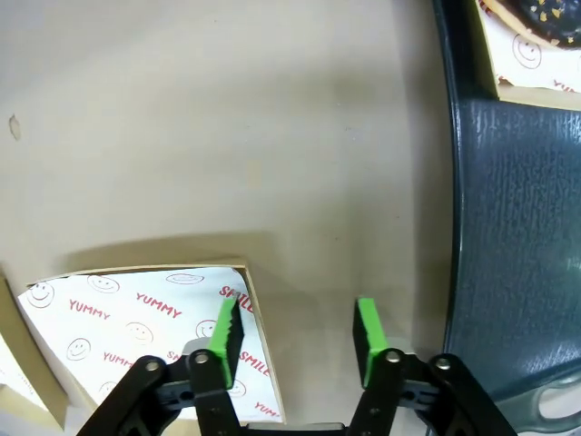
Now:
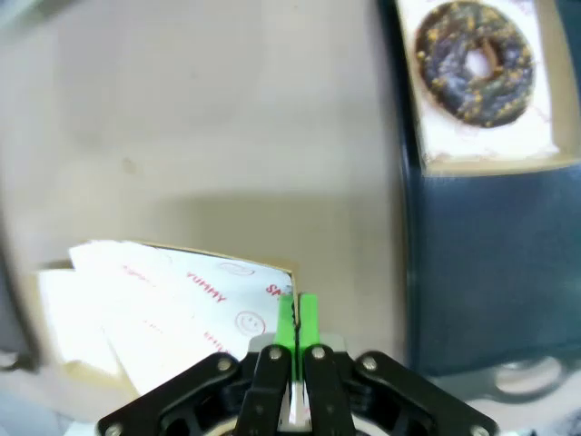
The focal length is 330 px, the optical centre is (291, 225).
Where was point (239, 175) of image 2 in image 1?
[152, 116]
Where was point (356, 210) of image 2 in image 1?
[357, 168]
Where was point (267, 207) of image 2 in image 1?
[200, 168]
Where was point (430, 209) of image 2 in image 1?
[482, 168]
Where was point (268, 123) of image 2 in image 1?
[200, 23]
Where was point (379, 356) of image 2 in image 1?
on the gripper
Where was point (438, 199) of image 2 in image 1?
[494, 152]
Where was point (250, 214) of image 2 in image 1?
[172, 182]
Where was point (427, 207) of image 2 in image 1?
[477, 165]
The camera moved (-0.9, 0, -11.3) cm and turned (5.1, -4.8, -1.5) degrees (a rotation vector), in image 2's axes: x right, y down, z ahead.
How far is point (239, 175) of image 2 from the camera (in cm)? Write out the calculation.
Same point in image 1: (152, 116)
Lens distortion: too large to triangulate
Depth by eye ≈ 25.7 cm
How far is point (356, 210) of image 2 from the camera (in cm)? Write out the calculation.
Same point in image 1: (357, 168)
Lens distortion: small
Corrected for the turn = (357, 168) rotated by (-5.1, 4.8, 1.5) degrees = (387, 199)
Disparity in x = 387 - 356 = 31 px
Pixels from centre = 387 - 291 = 96 px
Depth = (focal length × move right - pixels from centre × move ahead) / disparity = (330 × (-0.9) - 96 × (-11.3)) / 31 = (-297 - (-1084.8)) / 31 = 787.8 / 31 = 25.4 cm
